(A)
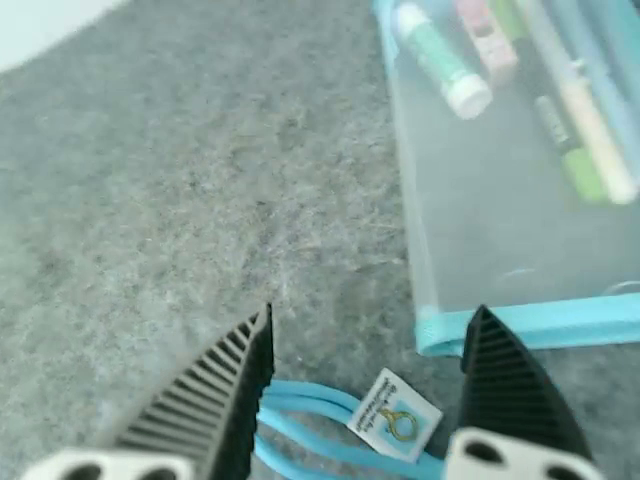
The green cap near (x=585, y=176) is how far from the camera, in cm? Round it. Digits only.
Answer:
19
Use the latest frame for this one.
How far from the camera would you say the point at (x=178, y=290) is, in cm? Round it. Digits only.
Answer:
22
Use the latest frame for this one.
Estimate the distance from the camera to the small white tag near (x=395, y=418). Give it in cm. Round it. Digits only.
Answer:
17
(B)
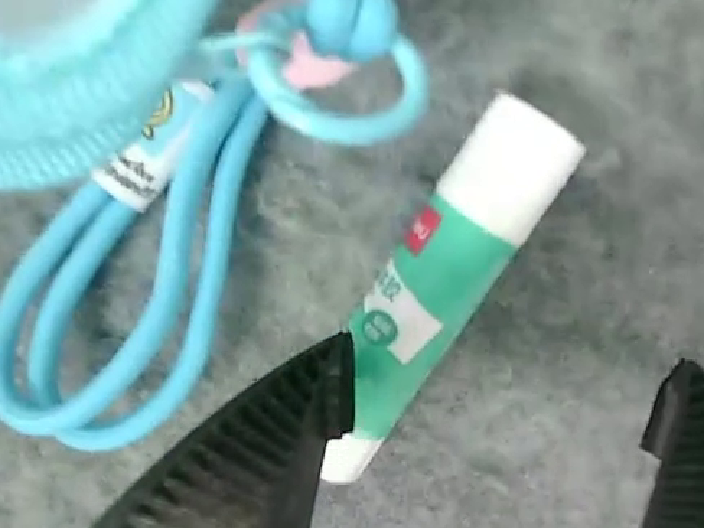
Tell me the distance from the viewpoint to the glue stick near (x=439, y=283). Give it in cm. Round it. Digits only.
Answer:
13
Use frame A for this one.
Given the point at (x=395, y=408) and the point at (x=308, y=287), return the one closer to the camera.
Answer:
point at (x=395, y=408)
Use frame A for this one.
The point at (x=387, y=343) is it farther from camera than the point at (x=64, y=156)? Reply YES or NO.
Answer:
NO
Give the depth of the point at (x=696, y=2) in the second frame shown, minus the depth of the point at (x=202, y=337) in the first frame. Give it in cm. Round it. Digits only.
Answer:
-9
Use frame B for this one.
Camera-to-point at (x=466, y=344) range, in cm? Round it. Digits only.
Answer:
14
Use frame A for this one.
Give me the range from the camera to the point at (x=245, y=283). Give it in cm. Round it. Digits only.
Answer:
21
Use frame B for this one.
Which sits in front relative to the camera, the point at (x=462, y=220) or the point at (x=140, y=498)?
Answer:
point at (x=140, y=498)
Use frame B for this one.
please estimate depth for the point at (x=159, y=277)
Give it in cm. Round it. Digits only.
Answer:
14
